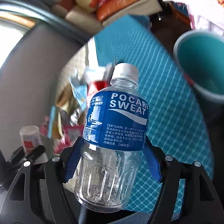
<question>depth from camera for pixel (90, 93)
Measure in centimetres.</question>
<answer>Roughly 21.8 centimetres from the viewpoint.</answer>
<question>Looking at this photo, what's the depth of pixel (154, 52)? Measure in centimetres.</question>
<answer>Depth: 19.5 centimetres.</answer>
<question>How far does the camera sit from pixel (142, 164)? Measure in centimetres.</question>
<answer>Close to 16.6 centimetres.</answer>
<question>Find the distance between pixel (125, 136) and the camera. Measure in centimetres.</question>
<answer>It's 8.5 centimetres away.</answer>
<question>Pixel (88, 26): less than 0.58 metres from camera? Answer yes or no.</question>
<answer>No</answer>
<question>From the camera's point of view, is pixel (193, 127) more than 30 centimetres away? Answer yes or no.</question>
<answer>No</answer>
